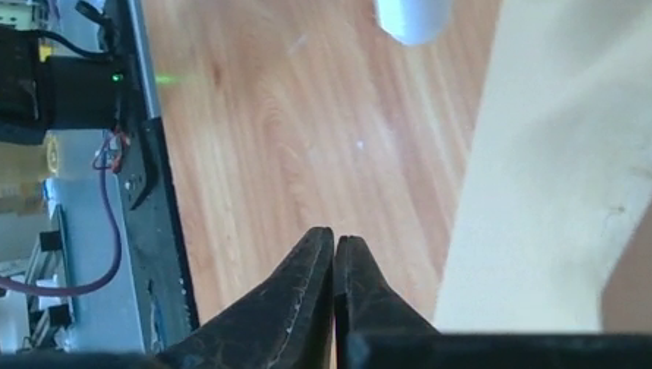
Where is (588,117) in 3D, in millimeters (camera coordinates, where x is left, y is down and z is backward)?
(-71, -18, -167)

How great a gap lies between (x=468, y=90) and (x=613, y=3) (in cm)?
5.8

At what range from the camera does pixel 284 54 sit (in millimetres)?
316

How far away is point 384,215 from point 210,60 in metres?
0.202

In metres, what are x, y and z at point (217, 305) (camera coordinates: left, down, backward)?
(0.070, 0.079, -0.417)

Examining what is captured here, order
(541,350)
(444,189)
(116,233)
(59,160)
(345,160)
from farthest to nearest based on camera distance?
(59,160) → (116,233) → (345,160) → (444,189) → (541,350)

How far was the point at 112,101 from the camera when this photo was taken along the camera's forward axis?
53.6 centimetres

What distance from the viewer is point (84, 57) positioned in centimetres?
53.4

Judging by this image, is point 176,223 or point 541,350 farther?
point 176,223

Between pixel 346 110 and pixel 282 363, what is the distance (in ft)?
0.667

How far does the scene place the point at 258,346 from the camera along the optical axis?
0.263 feet

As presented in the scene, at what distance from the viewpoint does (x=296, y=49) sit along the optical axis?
0.306 meters

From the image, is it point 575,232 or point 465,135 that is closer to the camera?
point 575,232

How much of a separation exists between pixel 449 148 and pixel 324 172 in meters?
0.085

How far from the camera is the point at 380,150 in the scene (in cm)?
25.2

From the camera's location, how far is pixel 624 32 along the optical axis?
15.6 centimetres

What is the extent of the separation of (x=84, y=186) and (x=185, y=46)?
385 millimetres

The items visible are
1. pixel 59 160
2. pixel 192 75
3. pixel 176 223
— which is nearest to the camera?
pixel 192 75

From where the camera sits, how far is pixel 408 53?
0.232m

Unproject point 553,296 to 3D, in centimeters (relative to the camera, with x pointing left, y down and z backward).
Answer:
(-6.7, 3.3, -18.1)

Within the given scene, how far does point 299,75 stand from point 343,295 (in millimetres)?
216

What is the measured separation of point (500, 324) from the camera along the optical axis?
0.656 ft

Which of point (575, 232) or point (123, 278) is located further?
point (123, 278)
